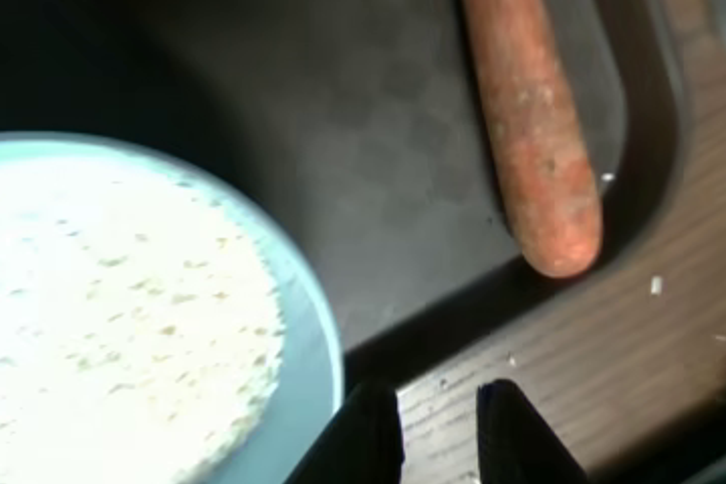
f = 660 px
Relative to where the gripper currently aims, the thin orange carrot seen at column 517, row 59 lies 2.4 cm right and 2.4 cm up.
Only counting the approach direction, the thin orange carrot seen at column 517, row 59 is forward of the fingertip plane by 10.2 cm.
